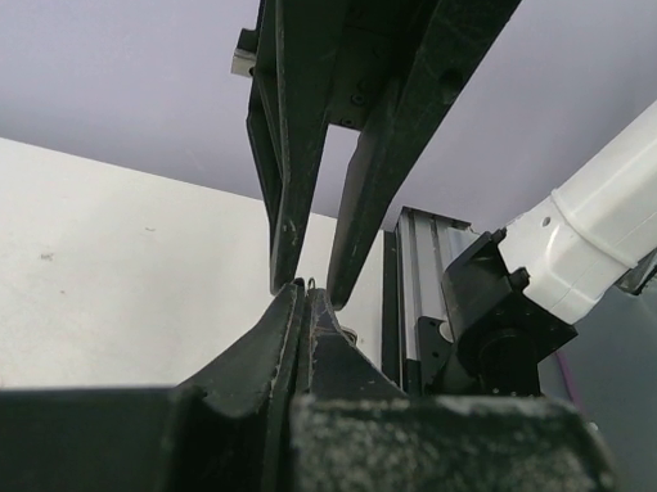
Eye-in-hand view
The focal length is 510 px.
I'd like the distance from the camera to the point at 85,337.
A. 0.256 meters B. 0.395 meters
B
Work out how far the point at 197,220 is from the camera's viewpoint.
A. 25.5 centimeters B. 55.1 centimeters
B
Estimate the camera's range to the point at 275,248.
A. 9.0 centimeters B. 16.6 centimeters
B
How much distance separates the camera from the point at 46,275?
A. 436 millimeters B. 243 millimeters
A
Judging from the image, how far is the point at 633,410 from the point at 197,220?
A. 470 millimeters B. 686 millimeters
A
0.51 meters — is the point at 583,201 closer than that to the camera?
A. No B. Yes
B
